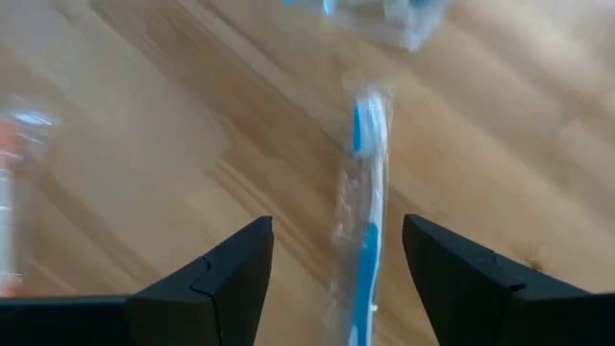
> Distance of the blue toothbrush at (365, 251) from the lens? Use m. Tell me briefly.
From where the picture was taken, the blue toothbrush at (365, 251) is about 0.158 m away.
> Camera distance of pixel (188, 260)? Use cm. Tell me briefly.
The z-distance from the camera to pixel (188, 260) is 15.2 cm.
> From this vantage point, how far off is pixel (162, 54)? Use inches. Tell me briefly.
Relative to the camera, pixel (162, 54) sits at a depth of 6.6 in.
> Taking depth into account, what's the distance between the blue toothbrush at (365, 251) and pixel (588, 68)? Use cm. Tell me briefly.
The distance of the blue toothbrush at (365, 251) from pixel (588, 68) is about 17.3 cm.
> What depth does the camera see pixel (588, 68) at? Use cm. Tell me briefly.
In this image, the depth of pixel (588, 68) is roughly 18.4 cm.
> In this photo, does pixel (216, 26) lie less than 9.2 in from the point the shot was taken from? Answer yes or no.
Yes.
